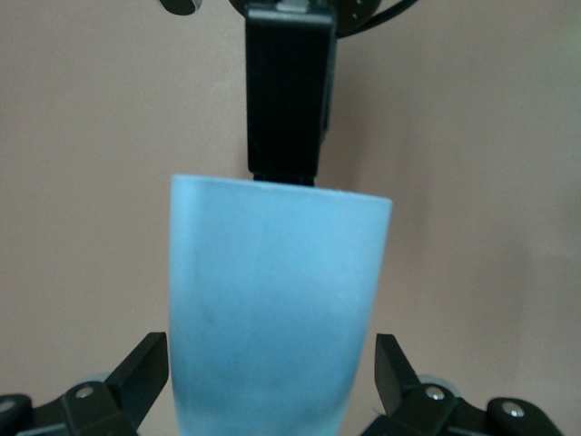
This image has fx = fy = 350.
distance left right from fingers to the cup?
Right 0.4cm
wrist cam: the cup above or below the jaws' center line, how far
Up 5.2cm
